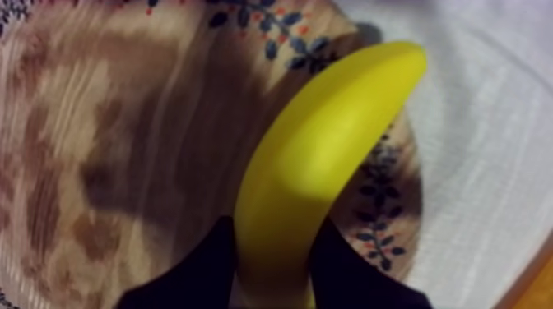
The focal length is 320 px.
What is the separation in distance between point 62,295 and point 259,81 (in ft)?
0.603

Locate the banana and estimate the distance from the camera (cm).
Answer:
(329, 156), 8.8 cm

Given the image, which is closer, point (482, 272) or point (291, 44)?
point (291, 44)

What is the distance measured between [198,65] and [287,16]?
0.039 metres

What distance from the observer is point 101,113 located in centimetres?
12.2

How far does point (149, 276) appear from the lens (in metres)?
0.153

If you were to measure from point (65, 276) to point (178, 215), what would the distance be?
9.7 centimetres

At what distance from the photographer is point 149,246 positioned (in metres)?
0.147

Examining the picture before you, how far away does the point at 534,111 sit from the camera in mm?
143

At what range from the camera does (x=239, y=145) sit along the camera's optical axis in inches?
5.16

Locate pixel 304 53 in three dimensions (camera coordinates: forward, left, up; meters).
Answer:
(0.114, -0.007, 0.038)

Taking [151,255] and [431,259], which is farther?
[431,259]

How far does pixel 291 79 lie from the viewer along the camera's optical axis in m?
0.119

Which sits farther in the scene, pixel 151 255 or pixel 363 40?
pixel 151 255

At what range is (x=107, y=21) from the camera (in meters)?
0.106

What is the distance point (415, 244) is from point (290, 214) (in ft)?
0.282

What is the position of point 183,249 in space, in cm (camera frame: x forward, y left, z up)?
(14.8, 5.1, -4.7)

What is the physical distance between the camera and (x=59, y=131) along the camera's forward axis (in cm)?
12.3
